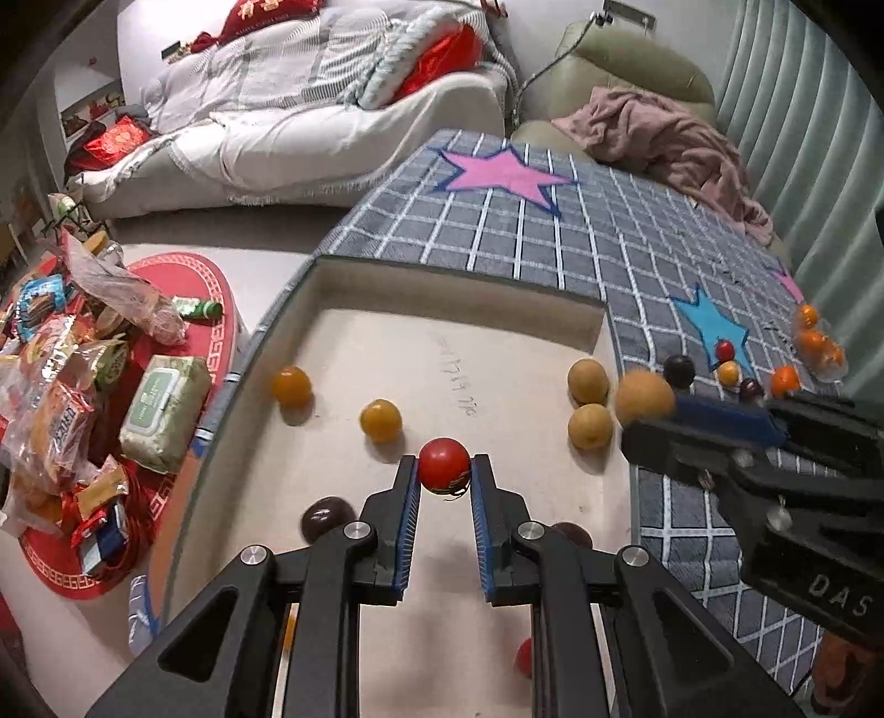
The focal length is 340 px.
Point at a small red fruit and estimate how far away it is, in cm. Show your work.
Position in the image: (443, 465)
Endpoints: (442, 495), (445, 437)
Size in pixels = √((445 − 442)² + (495 − 437)²) = 58 px
Real size ≈ 2.1 cm
Distance = focal length × real size / size in pixels = 340 × 2.1 / 58 = 12.3 cm
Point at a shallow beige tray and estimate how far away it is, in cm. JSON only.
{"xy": [459, 288], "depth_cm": 22.5}
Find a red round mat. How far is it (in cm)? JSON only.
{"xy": [188, 288], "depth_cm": 51.1}
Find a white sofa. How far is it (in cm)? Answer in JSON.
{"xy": [310, 122], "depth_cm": 80.5}
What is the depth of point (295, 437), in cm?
17.6
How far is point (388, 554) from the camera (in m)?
0.074
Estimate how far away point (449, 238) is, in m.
0.295
